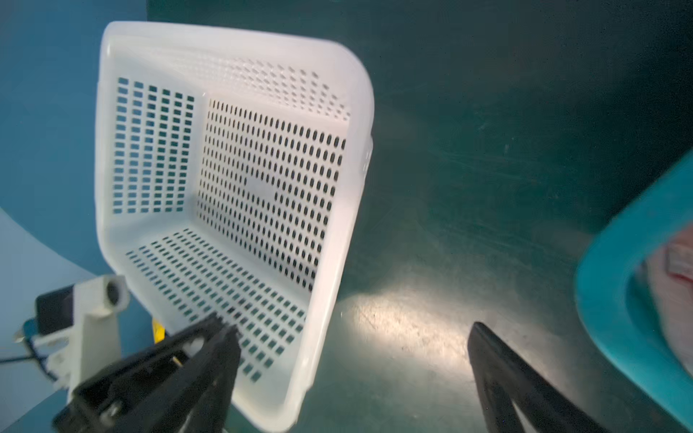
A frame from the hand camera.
How far sideways, vertically and forward or back is the white basket at <232, 45> from the tool tip?
(1) left 77 mm, down 104 mm, forward 134 mm
(2) left 77 mm, up 104 mm, forward 134 mm
(3) right 77 mm, down 104 mm, forward 134 mm
(4) right 77 mm, up 104 mm, forward 134 mm
2
